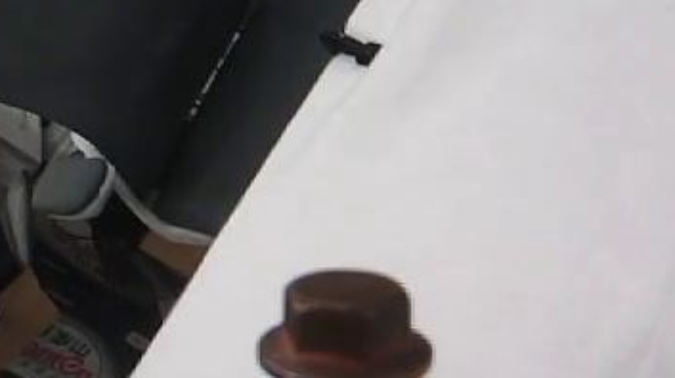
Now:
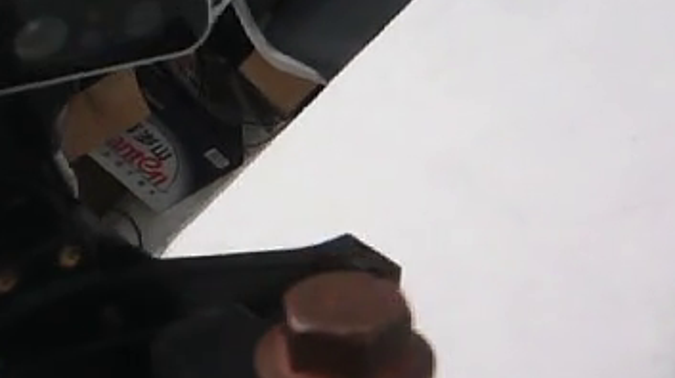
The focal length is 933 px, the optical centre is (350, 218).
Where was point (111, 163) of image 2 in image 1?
[32, 371]
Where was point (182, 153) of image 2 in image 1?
[102, 345]
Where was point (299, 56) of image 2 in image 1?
[189, 225]
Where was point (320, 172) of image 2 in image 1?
[210, 350]
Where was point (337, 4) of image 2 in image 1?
[215, 169]
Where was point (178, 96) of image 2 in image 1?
[86, 288]
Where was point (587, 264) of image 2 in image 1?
out of view
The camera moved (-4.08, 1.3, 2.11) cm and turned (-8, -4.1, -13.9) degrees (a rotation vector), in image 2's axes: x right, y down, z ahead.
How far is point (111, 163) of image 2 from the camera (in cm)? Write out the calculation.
Same point in image 1: (32, 371)
Lens distortion: small
With the camera's turn undone = (32, 371) rotated by (8, 4.1, 13.9) degrees = (95, 168)
Shift in x = 95 - 111 = -16 px
Pixels from centre = 95 - 350 = -255 px
Depth = (focal length · move right - pixels from centre · move ahead) / shift = (933 · (-4.08) - (-255) · 2.11) / (-16) = (-3806.64 - (-538.05)) / (-16) = -3268.59 / (-16) = 204.3 cm
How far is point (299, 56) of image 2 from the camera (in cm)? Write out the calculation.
Same point in image 1: (189, 225)
Lens distortion: small
With the camera's turn undone = (189, 225) rotated by (8, 4.1, 13.9) degrees = (274, 65)
Shift in x = 274 - 299 = -25 px
Pixels from centre = 274 - 350 = -76 px
Depth = (focal length · move right - pixels from centre · move ahead) / shift = (933 · (-4.08) - (-76) · 2.11) / (-25) = (-3806.64 - (-160.36)) / (-25) = -3646.28 / (-25) = 145.9 cm
